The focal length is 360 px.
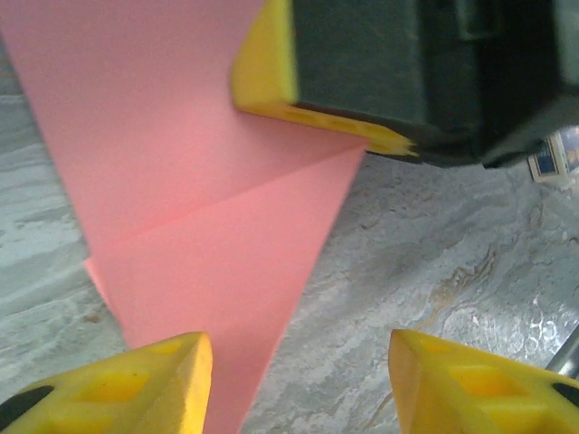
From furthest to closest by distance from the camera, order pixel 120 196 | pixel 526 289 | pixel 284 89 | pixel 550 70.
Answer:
1. pixel 526 289
2. pixel 120 196
3. pixel 284 89
4. pixel 550 70

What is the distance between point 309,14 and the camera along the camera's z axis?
3.59 inches

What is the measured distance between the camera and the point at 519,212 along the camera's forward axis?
0.203m

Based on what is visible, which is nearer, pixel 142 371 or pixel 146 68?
pixel 142 371

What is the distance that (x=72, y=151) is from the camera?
0.370 ft

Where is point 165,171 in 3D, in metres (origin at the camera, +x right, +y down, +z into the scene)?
(-0.045, -0.016, 0.123)

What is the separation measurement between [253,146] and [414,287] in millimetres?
101

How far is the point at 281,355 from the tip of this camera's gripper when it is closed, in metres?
0.051

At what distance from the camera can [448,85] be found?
0.286 ft

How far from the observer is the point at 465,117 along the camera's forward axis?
86 millimetres

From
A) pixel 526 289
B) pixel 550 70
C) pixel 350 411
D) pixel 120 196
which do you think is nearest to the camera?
pixel 550 70

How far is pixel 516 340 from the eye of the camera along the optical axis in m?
0.197

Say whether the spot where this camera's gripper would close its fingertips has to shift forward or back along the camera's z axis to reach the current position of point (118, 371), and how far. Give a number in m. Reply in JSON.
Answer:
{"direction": "back", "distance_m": 0.022}

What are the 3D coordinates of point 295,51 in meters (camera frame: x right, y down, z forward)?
(0.000, -0.043, 0.092)

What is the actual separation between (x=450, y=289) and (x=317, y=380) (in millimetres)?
82

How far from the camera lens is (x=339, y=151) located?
5.26 inches

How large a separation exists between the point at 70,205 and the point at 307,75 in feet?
0.276

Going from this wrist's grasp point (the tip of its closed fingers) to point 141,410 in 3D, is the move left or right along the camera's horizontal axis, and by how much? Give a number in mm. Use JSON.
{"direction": "left", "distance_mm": 26}

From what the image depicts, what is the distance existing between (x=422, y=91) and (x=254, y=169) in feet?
0.220

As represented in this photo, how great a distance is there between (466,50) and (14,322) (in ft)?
0.478

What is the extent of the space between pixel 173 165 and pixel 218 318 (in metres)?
0.057

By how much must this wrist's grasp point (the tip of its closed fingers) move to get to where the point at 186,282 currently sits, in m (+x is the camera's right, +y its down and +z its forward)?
(-0.039, -0.012, 0.031)

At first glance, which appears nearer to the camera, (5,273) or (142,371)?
(142,371)

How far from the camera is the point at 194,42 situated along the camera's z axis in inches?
5.08

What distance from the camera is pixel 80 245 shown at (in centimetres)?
11.3

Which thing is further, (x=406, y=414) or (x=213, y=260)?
(x=213, y=260)

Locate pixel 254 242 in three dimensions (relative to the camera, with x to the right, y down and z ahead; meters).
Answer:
(-0.015, 0.009, 0.133)
